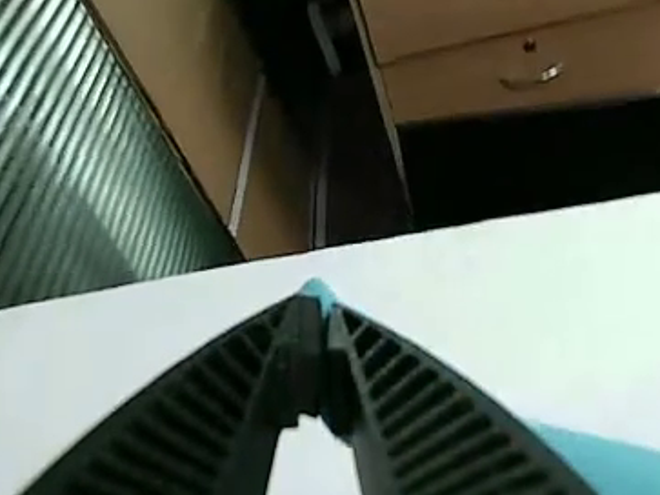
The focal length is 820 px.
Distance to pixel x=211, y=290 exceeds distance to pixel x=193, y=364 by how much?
52.3 cm
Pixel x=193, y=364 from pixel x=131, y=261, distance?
113.7 cm
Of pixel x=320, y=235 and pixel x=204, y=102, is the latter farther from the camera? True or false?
false
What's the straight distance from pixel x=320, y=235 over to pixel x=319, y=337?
166.5 cm
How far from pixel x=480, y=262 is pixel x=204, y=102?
99.8 cm
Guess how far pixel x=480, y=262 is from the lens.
58.1 cm
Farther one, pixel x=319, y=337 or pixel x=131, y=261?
pixel x=131, y=261
